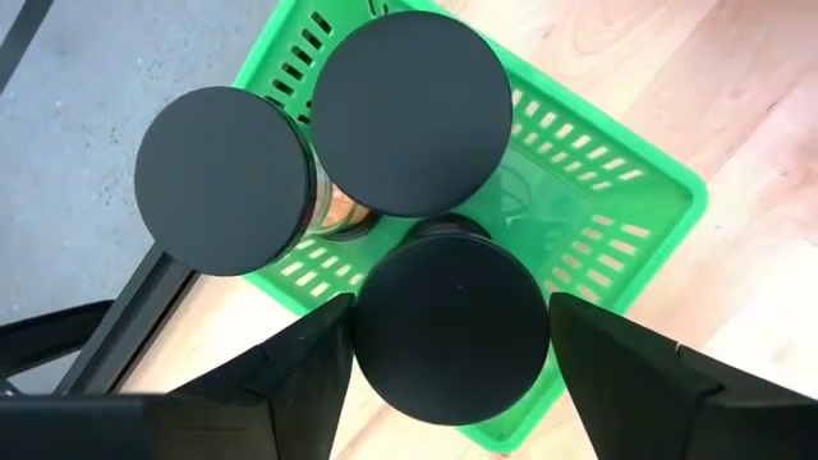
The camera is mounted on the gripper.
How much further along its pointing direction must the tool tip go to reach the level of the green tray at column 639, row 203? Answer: ~5 centimeters
